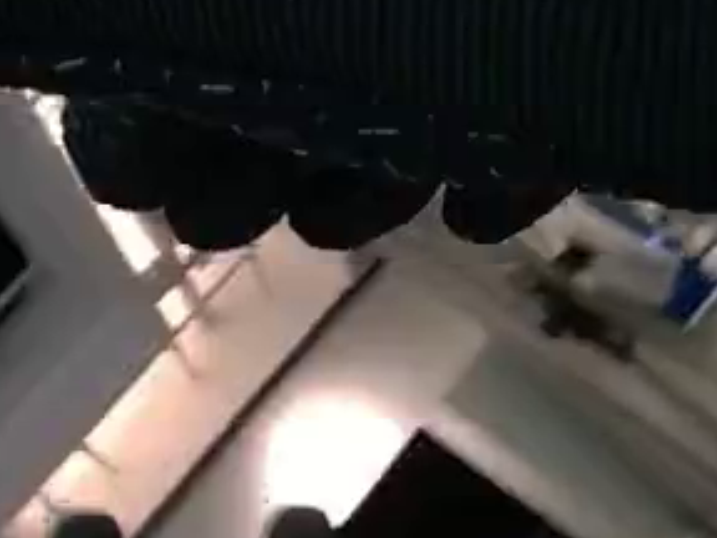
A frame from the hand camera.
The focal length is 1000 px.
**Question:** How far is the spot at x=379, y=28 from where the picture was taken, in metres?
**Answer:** 0.064

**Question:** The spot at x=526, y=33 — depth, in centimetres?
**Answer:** 6.2

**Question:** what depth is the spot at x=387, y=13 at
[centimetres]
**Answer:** 6.4

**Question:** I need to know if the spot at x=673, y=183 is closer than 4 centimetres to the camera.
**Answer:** no

